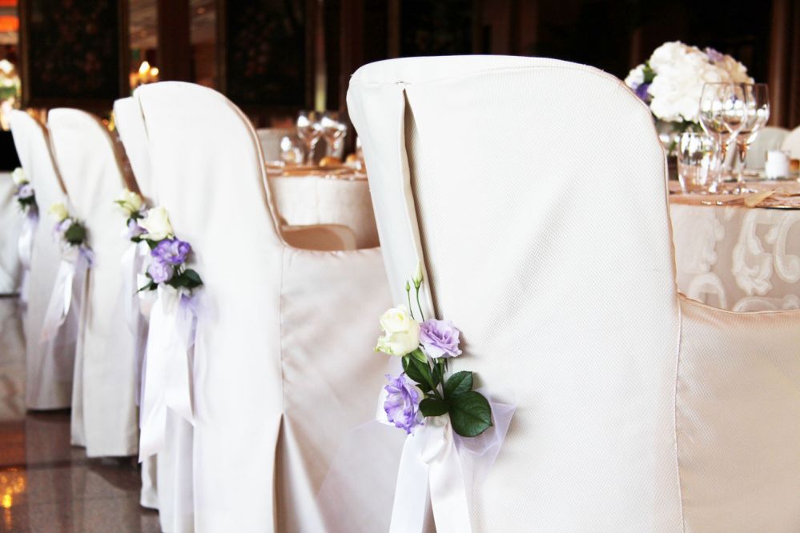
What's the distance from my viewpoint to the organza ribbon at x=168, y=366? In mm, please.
About 3153 mm.

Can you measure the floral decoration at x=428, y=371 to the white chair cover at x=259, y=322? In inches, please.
About 30.0 in.

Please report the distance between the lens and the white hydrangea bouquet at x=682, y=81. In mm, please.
About 3531 mm.

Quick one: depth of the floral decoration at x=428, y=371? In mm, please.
About 2278 mm.

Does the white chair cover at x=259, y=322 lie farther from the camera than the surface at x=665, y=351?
Yes.

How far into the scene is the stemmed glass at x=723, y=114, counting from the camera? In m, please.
About 3.072 m.

